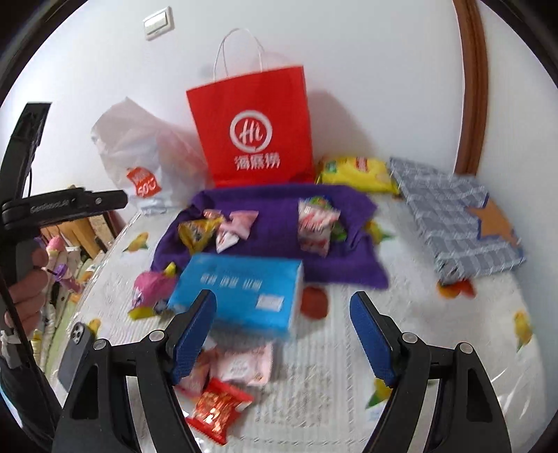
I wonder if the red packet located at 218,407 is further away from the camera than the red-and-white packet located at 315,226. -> No
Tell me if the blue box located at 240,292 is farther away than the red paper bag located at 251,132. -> No
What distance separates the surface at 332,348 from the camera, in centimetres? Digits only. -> 22.0
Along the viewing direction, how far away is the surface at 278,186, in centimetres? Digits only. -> 43.0
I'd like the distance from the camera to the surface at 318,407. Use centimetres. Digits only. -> 16.8
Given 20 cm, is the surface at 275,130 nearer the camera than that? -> No
